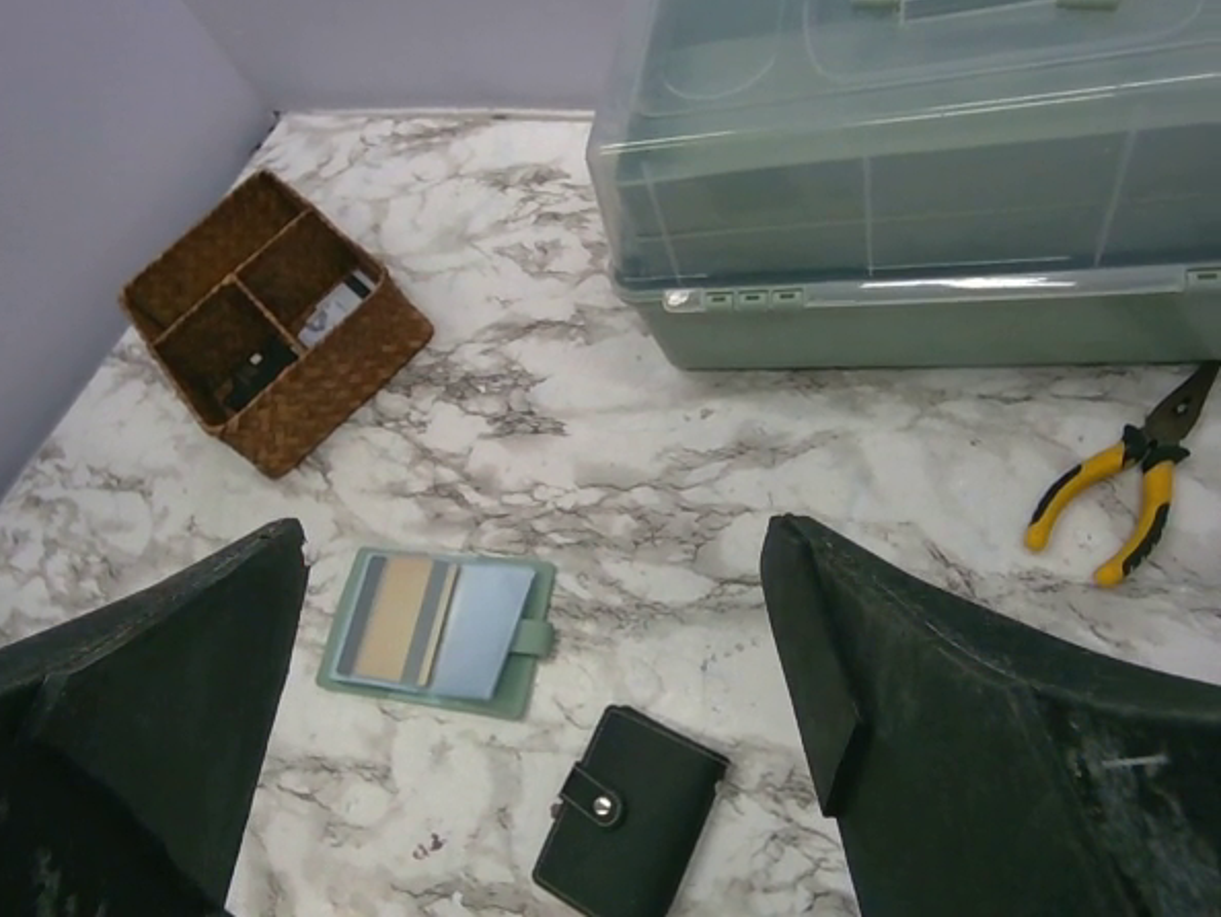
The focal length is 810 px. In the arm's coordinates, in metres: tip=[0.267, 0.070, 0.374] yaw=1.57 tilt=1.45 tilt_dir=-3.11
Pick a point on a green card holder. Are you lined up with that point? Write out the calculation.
Green card holder: at (533, 640)
Spot straight below the gripper: (770, 807)
Error right in the image: about -0.135 m
Error up in the image: about 0.106 m
Image right, in the arm's axes = (cos(yaw), sin(yaw)) = (cos(1.57), sin(1.57)) = (0.001, 1.000)
Image up, in the arm's axes = (-sin(yaw), cos(yaw)) = (-1.000, 0.001)
Move = error right * image right + error up * image up = -0.135 * (0.001, 1.000) + 0.106 * (-1.000, 0.001) = (-0.106, -0.135) m
Target = tip + move = (0.267, 0.070) + (-0.106, -0.135) = (0.161, -0.065) m
Length of the move = sqrt((-0.106)^2 + (-0.135)^2) = 0.172 m
Lined up (within 0.02 m)? 0.172 >= 0.02, so no
